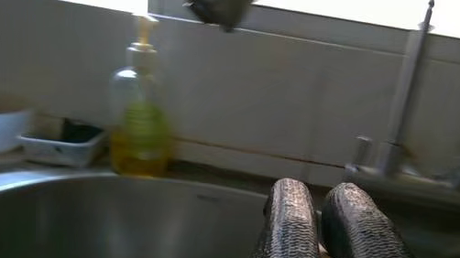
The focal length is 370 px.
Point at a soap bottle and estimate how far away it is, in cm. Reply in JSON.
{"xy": [139, 134], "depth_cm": 44.1}
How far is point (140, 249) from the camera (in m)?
0.484
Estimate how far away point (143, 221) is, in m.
0.474
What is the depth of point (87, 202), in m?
0.444
